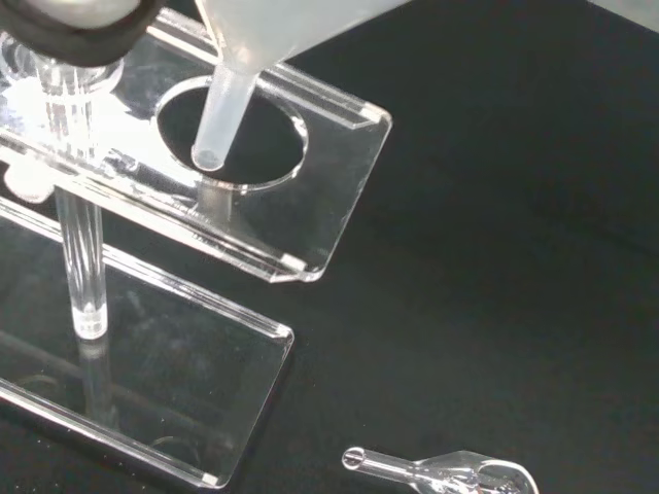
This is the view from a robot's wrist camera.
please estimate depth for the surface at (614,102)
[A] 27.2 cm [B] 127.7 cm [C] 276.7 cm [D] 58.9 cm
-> D
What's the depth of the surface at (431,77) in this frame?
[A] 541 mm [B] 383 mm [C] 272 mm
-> A
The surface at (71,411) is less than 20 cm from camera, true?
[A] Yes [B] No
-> B
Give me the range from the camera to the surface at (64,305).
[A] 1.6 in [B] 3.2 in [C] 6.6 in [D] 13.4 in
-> D
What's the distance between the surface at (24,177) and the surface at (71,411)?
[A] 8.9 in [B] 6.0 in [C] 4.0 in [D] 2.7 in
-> B
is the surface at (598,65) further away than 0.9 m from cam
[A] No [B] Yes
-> A
